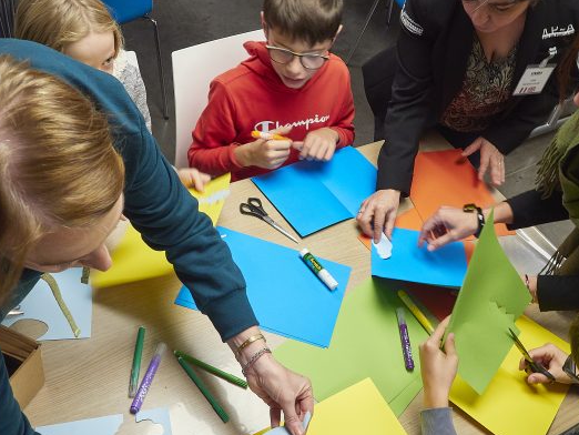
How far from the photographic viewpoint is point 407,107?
1.74 m

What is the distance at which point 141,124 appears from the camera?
101 centimetres

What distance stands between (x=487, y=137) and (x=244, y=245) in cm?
90

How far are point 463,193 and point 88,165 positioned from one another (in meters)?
1.15

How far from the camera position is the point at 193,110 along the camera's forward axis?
5.93ft

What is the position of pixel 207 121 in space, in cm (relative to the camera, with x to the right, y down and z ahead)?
(-23, -27, 174)

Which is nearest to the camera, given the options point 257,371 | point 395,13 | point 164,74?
point 257,371

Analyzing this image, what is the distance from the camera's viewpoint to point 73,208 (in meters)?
0.70

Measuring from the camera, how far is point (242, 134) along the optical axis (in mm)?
1787

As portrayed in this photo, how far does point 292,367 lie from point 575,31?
3.90 ft

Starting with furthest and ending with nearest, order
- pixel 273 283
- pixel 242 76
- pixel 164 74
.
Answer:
1. pixel 164 74
2. pixel 242 76
3. pixel 273 283

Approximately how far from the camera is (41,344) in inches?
46.0

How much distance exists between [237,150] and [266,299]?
49 centimetres

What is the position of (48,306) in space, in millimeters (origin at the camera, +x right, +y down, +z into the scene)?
(-480, 178, 1231)

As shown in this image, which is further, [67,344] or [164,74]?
[164,74]

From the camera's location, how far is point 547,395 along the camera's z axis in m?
1.23

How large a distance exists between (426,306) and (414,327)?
0.07 m

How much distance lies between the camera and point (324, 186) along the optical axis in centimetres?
159

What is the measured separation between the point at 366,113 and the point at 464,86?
1497 mm

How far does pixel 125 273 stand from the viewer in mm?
1315

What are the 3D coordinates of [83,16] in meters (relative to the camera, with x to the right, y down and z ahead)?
(-0.50, -0.49, 1.51)

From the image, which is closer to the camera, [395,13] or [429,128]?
[429,128]

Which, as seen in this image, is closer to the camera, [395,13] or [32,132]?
[32,132]
